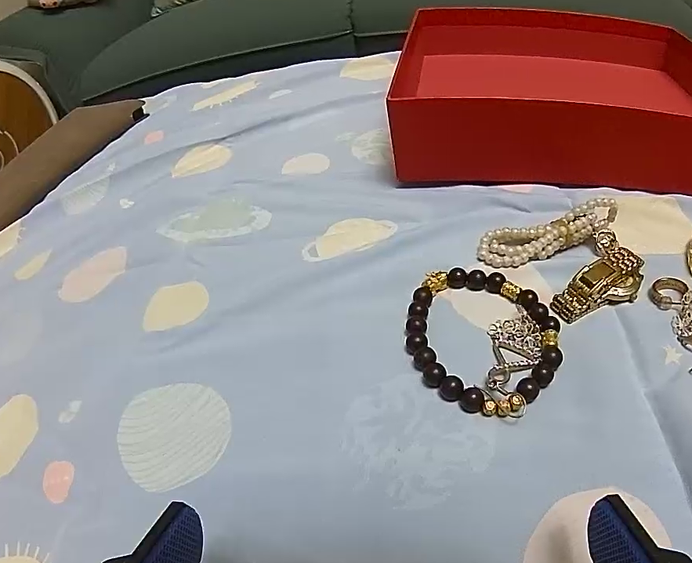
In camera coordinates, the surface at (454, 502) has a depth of 130 millimetres.
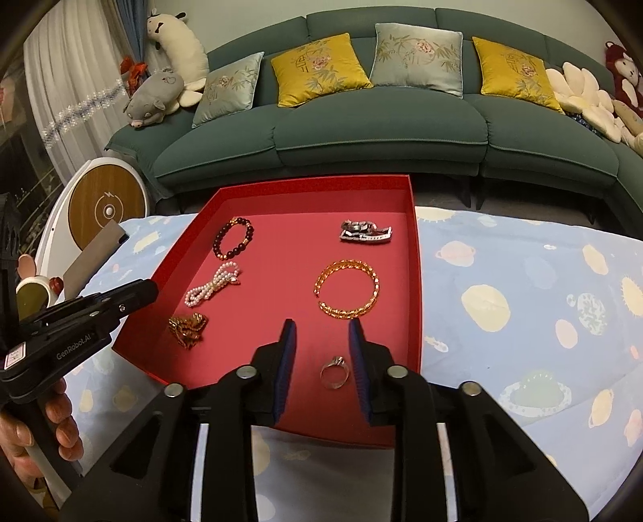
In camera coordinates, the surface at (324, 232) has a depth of 270 millimetres.
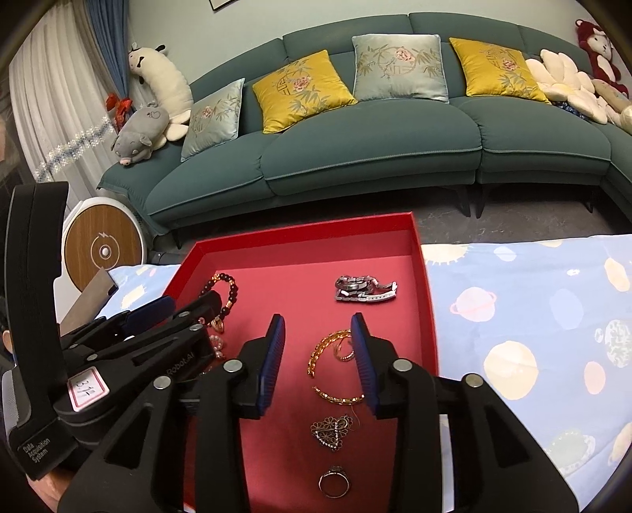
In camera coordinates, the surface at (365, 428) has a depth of 124 millimetres.
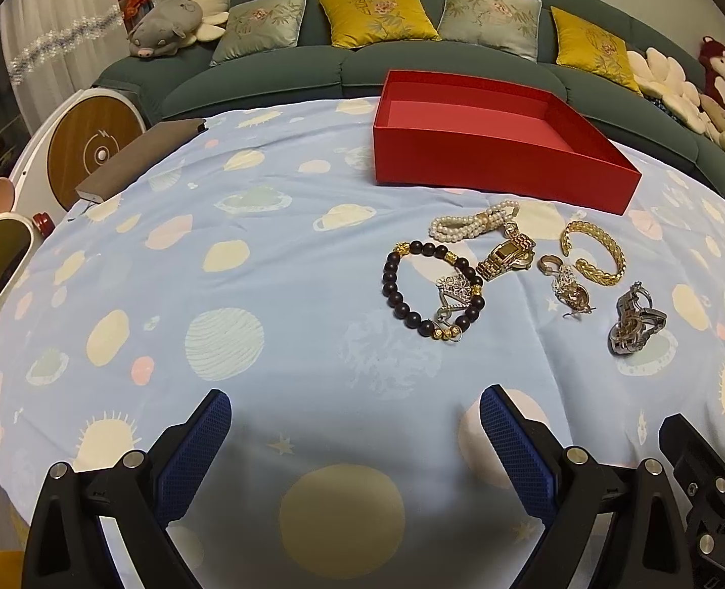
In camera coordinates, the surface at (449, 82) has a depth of 346 millimetres.
